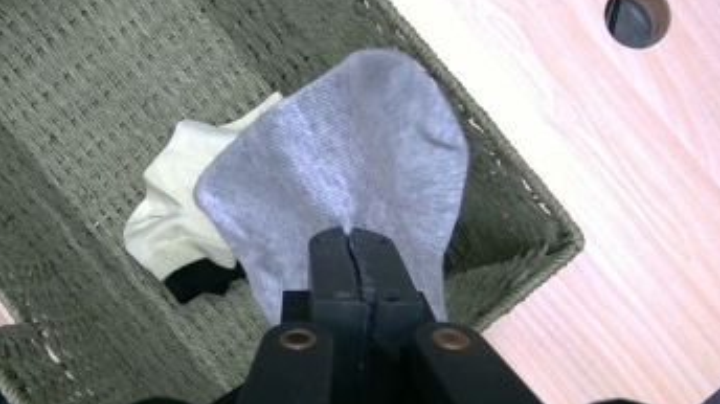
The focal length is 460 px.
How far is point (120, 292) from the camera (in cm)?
32.6
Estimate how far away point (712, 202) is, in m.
0.337
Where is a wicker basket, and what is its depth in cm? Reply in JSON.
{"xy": [38, 86], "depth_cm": 33.0}
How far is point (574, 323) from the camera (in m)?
0.334
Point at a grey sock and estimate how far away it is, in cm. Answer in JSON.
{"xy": [348, 160], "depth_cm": 13.7}
